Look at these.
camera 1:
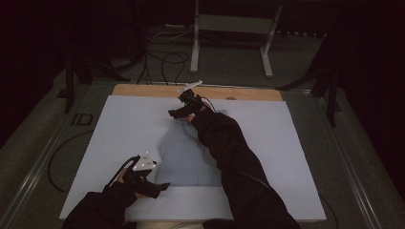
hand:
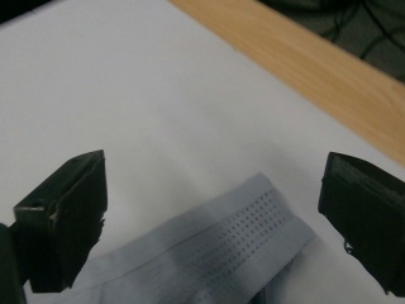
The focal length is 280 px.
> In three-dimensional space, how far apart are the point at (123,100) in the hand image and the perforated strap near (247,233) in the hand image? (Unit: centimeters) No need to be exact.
~15 cm
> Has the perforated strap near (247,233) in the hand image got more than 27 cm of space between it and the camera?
No
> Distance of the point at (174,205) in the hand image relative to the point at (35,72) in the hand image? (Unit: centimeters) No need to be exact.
~19 cm
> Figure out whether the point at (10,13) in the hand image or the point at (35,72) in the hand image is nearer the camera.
The point at (35,72) in the hand image
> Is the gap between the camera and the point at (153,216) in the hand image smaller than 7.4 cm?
No
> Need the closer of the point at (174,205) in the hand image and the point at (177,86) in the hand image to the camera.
The point at (174,205) in the hand image
